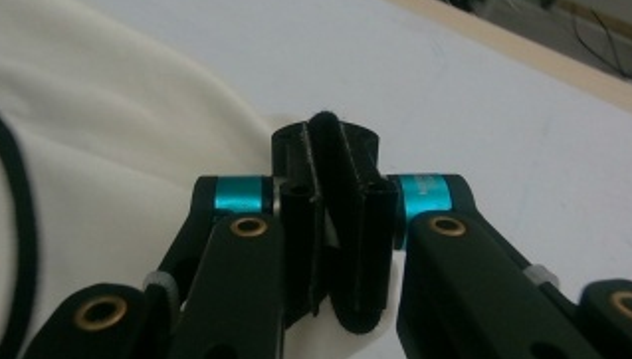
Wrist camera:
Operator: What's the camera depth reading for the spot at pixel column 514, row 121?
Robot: 28.8 cm.
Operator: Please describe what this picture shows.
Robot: The picture shows a black robotic gripper with blue metallic accents and its padded fingers together, above a white surface partly covered by a cream cloth.
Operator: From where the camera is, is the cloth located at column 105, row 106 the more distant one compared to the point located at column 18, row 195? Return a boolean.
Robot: True
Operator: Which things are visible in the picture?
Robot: Gripper, cloth, white surface, dark cables
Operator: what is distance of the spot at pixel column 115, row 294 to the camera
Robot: 5.8 cm.
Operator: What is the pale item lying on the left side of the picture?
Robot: It is a cream-coloured cloth.
